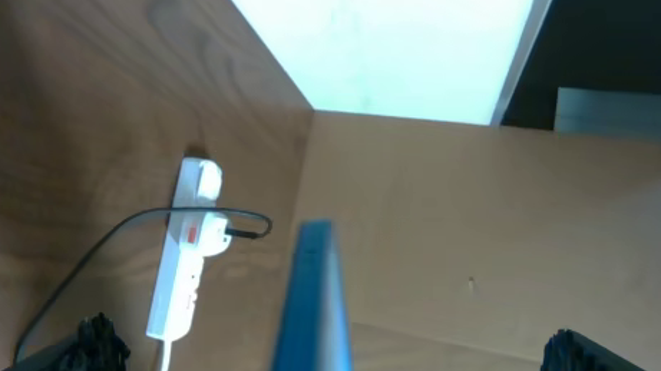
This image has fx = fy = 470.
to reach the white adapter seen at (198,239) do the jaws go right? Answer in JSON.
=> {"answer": false}
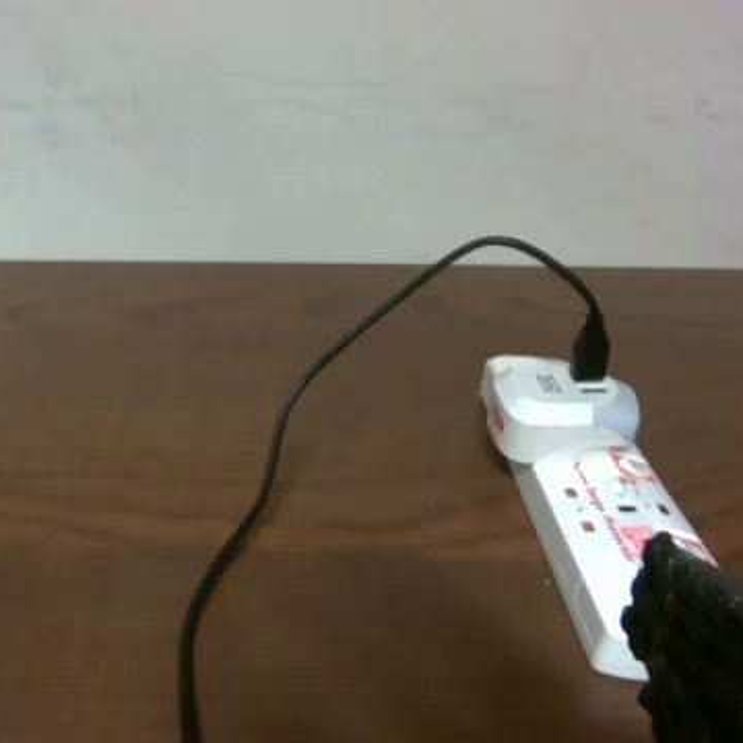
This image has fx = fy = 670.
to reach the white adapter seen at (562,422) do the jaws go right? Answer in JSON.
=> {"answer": true}
